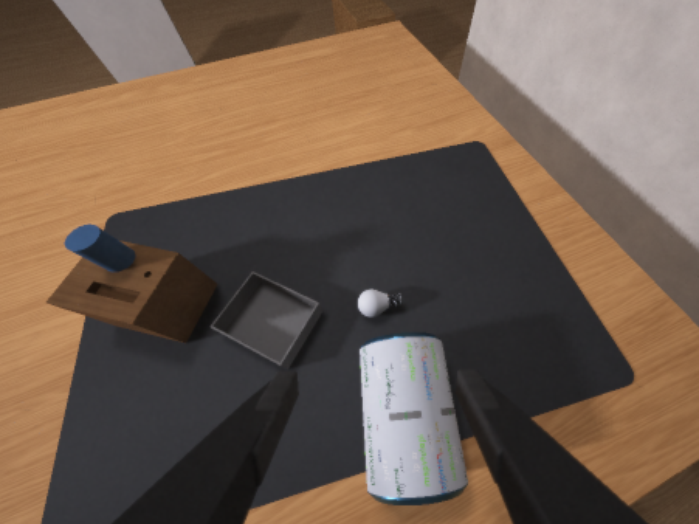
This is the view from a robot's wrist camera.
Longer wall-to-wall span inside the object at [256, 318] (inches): 3
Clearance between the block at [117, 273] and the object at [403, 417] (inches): 7
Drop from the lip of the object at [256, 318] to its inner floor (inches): 1
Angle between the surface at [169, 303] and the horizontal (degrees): 90
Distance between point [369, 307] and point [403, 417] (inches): 4
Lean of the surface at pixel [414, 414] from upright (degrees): 89
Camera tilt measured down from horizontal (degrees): 60
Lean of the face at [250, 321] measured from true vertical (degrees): 90
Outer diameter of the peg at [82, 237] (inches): 1
